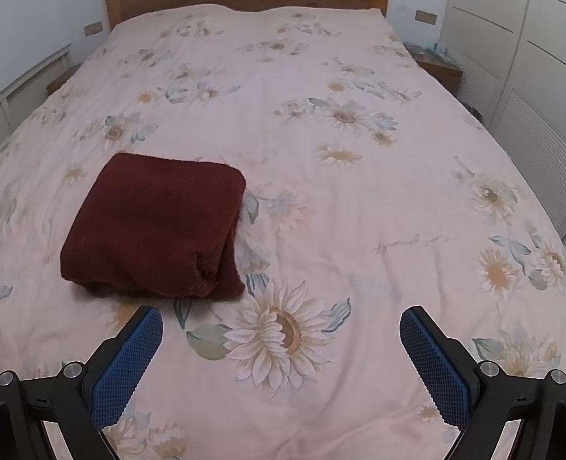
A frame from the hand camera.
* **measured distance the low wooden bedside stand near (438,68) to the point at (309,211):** 166.0 centimetres
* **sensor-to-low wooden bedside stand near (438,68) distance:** 138.8 centimetres
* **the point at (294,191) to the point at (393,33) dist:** 131.4 centimetres
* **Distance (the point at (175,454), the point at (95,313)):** 22.1 centimetres
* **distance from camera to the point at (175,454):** 23.2 centimetres
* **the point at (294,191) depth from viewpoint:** 47.3 centimetres
